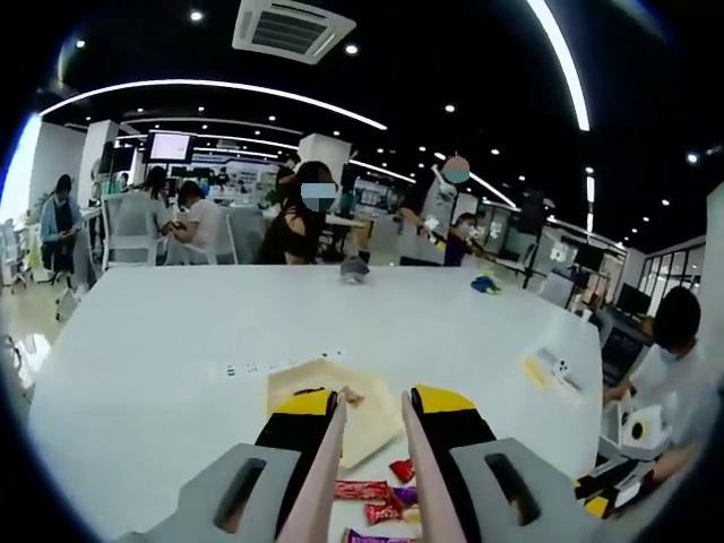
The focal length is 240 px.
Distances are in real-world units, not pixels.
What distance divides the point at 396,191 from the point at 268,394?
5.543m

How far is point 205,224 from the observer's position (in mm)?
1440

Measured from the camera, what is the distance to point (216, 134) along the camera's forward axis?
12.832 ft

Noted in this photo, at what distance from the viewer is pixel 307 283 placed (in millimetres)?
831

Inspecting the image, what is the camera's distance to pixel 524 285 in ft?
5.950

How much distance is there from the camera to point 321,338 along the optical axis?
1.749 ft

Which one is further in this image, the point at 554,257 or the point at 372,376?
the point at 554,257

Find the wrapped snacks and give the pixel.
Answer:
[379,494]

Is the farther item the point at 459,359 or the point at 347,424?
the point at 459,359

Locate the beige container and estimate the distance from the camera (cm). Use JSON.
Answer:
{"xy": [364, 422], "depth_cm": 32.4}

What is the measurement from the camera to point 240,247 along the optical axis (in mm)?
1155

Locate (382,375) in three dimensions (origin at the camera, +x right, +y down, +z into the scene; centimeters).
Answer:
(2.8, 19.3, 45.5)

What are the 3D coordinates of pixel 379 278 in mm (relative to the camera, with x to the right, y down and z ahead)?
(47, 1, 1050)

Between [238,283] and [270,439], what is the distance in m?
0.739

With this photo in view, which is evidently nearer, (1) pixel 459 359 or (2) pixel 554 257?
(1) pixel 459 359

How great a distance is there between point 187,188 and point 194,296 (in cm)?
152.4

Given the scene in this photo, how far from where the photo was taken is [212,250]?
148.2cm

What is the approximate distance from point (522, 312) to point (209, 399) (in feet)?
4.107

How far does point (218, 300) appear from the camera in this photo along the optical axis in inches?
22.33
